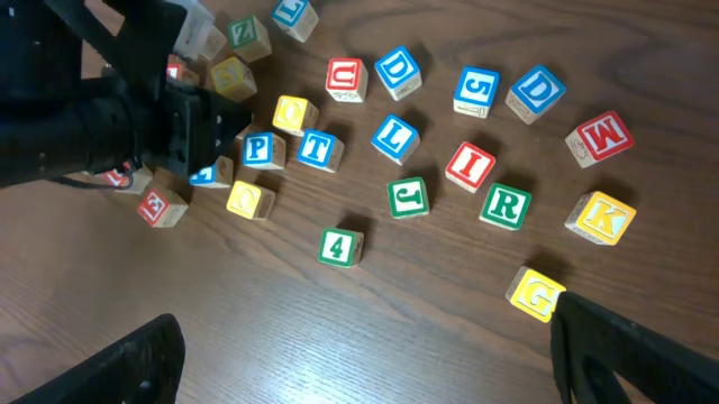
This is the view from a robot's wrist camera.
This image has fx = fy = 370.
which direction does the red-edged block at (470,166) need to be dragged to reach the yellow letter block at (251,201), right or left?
Left

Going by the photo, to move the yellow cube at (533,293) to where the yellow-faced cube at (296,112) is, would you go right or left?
Left

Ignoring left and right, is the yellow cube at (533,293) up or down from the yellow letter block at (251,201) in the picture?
Down

